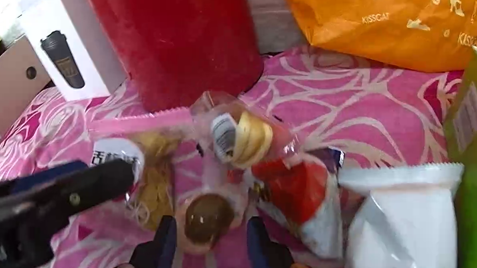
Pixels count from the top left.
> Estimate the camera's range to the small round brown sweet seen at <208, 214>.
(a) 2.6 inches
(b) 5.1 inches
b
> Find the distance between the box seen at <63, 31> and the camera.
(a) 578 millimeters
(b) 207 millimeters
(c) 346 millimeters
b
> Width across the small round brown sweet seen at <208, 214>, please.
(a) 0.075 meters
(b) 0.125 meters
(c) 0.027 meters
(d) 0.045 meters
c
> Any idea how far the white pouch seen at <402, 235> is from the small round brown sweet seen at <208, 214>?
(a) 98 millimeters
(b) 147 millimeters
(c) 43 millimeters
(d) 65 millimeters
a
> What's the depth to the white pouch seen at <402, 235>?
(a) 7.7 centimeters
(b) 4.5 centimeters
a
